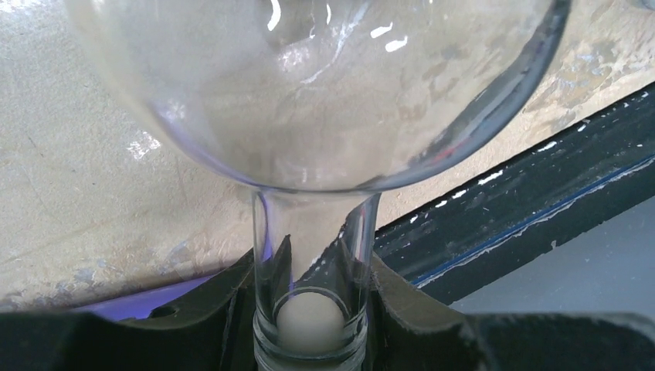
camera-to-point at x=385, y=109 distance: 0.17 meters
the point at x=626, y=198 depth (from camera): 0.27 meters
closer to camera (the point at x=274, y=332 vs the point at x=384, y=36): the point at x=274, y=332
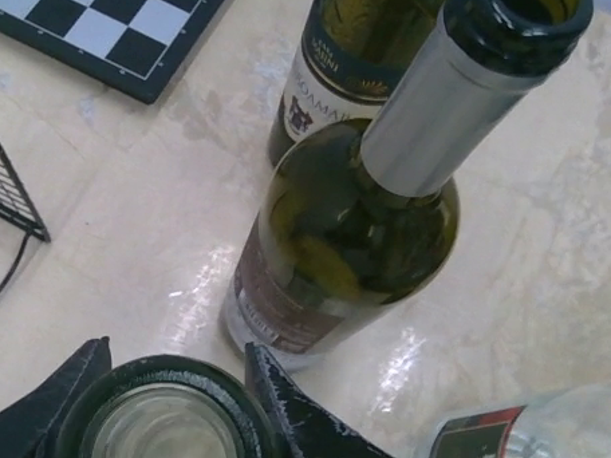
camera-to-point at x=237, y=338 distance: 0.33 meters
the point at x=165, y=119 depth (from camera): 0.43 meters
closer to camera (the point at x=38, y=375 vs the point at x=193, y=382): the point at x=193, y=382
